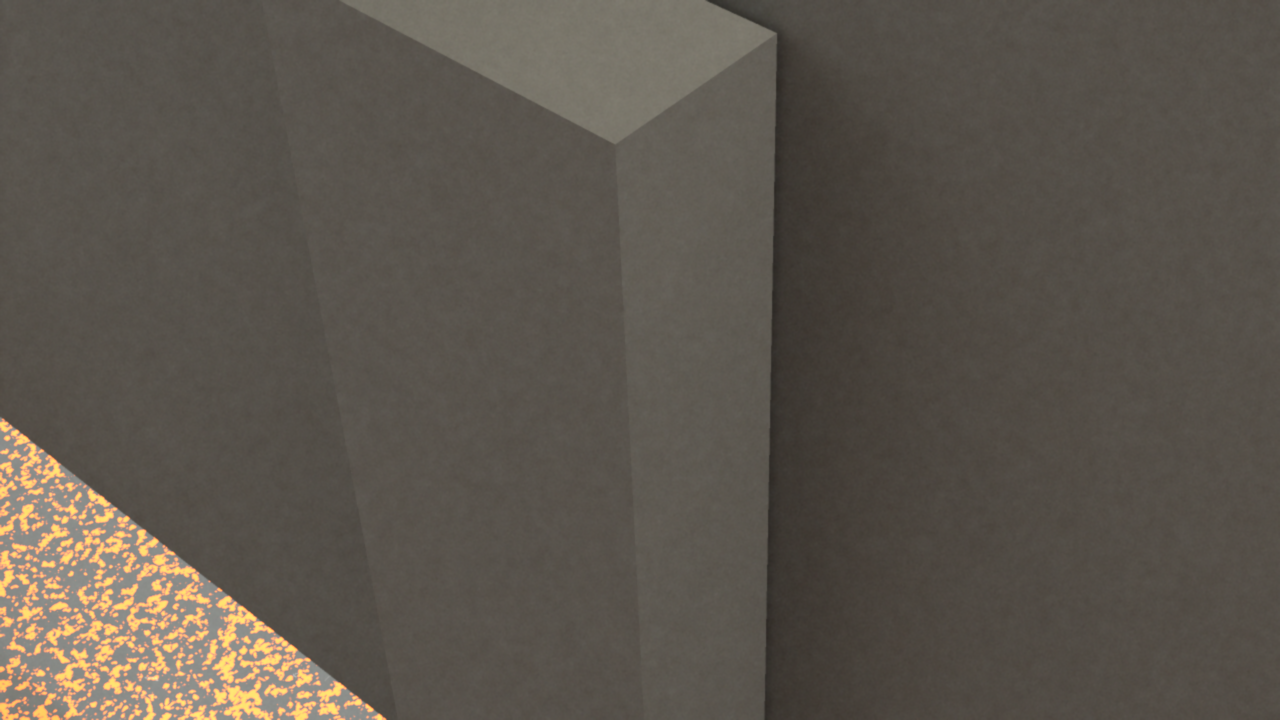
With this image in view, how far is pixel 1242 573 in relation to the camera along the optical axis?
0.671 ft

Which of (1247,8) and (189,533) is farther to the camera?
(189,533)

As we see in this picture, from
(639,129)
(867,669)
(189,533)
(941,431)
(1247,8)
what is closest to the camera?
(1247,8)

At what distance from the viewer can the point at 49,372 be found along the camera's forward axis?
424 mm

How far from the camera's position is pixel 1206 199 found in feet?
0.595

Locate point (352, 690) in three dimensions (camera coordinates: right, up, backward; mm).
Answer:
(-58, -67, -401)

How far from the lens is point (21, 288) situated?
1.340ft

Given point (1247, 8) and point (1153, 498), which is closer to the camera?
point (1247, 8)

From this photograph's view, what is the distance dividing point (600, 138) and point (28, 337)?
0.260 meters

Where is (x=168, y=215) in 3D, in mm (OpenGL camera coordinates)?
(-81, 25, -339)

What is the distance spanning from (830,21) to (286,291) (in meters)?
0.145

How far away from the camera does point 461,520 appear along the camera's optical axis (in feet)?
0.860

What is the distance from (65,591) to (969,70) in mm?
388

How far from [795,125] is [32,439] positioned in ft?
0.958

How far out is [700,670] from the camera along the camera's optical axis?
26.3 cm

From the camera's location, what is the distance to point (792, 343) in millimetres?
236

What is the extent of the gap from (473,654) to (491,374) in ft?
0.206

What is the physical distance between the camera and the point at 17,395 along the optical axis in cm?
44.7

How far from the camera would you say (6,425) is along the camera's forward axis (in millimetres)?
570

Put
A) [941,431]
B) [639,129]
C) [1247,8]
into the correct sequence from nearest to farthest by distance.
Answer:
[1247,8] → [639,129] → [941,431]

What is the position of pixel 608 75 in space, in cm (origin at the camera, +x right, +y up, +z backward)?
(-0.3, 2.9, -20.2)

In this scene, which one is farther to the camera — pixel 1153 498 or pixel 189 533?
pixel 189 533

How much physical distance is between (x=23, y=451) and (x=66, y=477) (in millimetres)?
18
